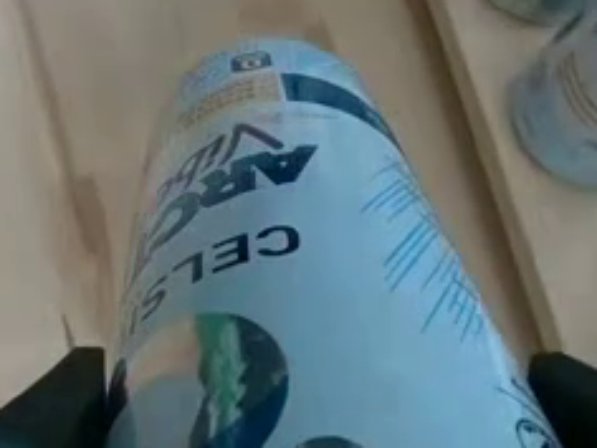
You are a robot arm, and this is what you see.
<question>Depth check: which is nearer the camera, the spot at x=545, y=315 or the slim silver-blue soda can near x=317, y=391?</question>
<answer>The slim silver-blue soda can near x=317, y=391</answer>
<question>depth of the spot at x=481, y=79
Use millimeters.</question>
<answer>Approximately 304 mm</answer>
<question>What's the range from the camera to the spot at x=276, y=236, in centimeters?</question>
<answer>Approximately 10.2 cm</answer>
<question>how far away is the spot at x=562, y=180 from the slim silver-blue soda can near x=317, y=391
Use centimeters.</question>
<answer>Approximately 24.0 cm</answer>
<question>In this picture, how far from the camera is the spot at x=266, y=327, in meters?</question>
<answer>Approximately 0.088 m</answer>
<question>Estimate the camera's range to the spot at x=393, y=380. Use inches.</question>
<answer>Approximately 3.1 in</answer>
